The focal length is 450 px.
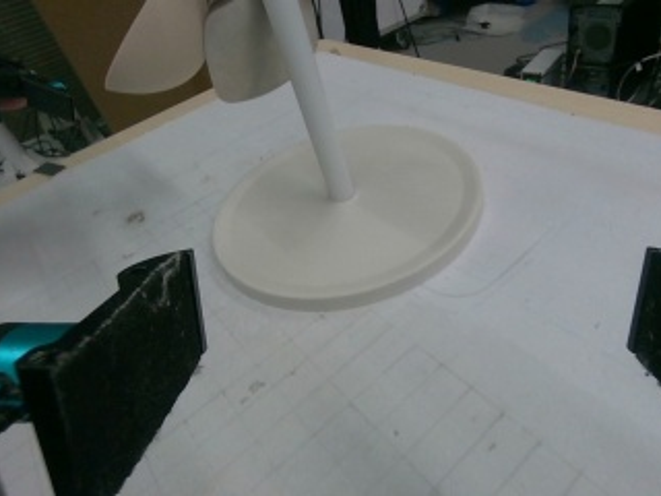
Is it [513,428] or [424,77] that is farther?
[424,77]

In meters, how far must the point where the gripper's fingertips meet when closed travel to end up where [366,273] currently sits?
0.170

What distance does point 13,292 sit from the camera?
381 mm

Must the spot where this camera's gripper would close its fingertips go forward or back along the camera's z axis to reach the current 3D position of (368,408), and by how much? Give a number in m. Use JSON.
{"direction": "forward", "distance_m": 0.115}

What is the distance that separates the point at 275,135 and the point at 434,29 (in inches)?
93.75

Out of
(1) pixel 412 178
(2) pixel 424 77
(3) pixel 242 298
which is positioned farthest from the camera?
(2) pixel 424 77

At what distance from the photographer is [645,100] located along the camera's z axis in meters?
1.424

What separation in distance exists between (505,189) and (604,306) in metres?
0.120

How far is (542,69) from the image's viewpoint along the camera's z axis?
4.916 feet

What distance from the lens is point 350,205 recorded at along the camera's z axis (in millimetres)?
337

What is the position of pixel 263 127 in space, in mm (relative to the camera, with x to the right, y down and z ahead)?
(-73, -133, 502)

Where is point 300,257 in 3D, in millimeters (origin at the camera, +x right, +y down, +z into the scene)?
(-20, 6, 308)

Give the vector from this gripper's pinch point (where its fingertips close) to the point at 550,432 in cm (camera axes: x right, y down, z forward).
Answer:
(8.0, 7.7, 8.2)

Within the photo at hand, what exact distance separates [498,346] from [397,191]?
146 mm

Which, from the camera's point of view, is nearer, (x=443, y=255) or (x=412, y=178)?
(x=443, y=255)

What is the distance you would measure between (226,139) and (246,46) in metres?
0.230

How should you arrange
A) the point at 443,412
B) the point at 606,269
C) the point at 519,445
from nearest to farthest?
1. the point at 519,445
2. the point at 443,412
3. the point at 606,269

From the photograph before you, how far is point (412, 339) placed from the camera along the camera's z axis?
9.80 inches

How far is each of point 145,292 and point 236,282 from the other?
237 mm

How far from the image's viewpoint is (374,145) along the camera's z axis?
1.284ft

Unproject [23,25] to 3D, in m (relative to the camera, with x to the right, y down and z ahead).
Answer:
(-1.343, -0.979, 2.081)

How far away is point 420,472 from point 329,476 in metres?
0.042

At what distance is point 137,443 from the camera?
71 millimetres

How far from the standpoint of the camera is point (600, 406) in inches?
7.70

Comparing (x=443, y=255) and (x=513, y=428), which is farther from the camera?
(x=443, y=255)

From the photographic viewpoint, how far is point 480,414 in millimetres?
209

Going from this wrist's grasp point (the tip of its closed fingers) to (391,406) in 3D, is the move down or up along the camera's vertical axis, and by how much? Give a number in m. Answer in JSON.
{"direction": "down", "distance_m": 0.073}
